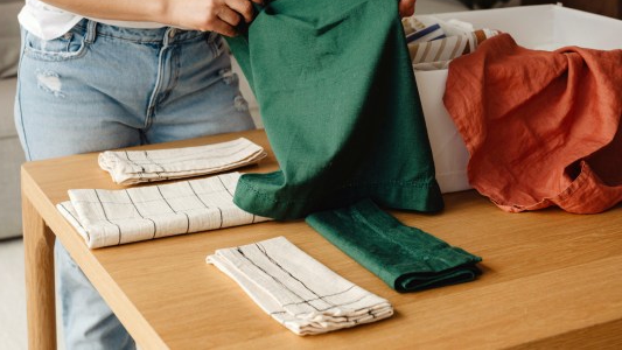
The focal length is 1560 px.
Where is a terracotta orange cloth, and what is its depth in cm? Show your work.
Position in the image: (539, 125)
Edge pixels: (460, 57), (621, 195)
Size in pixels = sqrt((621 - 460)^2 + (195 - 57)^2) = 212 px
Actual size: about 35.2 cm
Depth = focal length * actual size / size in pixels = 1560 * 35.2 / 212 = 259.0 cm
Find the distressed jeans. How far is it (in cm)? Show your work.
Position in the image: (118, 116)
Edge pixels: (67, 347), (146, 29)
Size in pixels = sqrt((146 - 67)^2 + (347 - 29)^2) = 328 px
Actual size: about 61.2 cm
Depth = focal length * actual size / size in pixels = 1560 * 61.2 / 328 = 291.1 cm
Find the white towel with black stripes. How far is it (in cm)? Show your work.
Position in the image: (155, 210)
Edge pixels: (64, 217), (270, 219)
Size in pixels = sqrt((270 - 64)^2 + (219 - 217)^2) = 206 px
Actual size: about 32.9 cm
Depth = focal length * actual size / size in pixels = 1560 * 32.9 / 206 = 249.1 cm
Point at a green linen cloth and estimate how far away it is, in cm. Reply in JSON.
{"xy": [333, 97], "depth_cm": 250.4}
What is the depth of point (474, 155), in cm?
258.2
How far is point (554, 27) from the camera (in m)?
3.162
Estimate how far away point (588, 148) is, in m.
2.564
